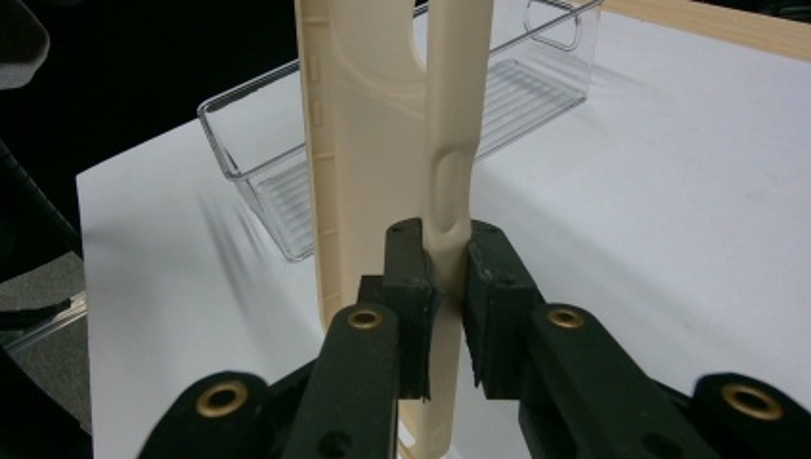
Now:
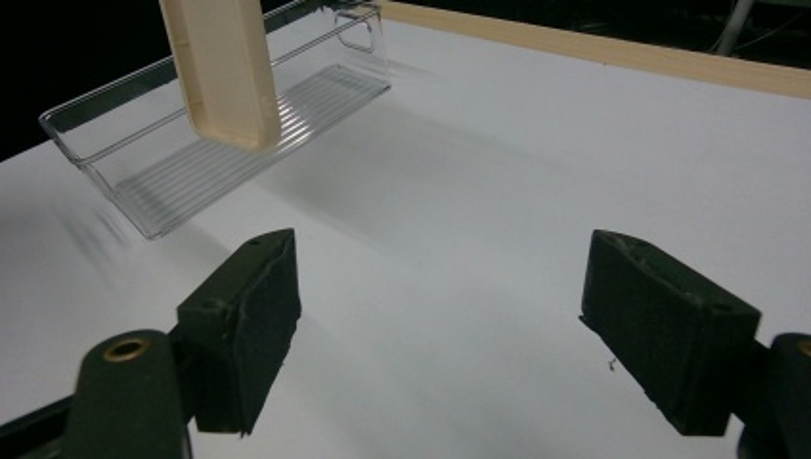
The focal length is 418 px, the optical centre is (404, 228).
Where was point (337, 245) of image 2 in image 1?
hidden
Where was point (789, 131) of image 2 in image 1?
out of view
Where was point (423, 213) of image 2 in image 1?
[646, 302]
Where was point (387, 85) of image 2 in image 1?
[582, 95]
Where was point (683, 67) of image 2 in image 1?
out of view
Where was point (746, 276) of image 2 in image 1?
out of view
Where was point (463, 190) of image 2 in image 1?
[708, 277]
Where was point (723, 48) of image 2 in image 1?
out of view
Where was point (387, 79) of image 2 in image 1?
[584, 87]
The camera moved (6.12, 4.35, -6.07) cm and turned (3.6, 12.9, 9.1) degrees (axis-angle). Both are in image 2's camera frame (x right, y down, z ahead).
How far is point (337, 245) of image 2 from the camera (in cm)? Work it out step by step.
Same point in image 1: hidden, so can't triangulate
Depth ≈ 26.8 cm
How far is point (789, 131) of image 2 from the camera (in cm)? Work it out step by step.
Same point in image 1: out of view, so can't triangulate
Depth ≈ 27.9 cm
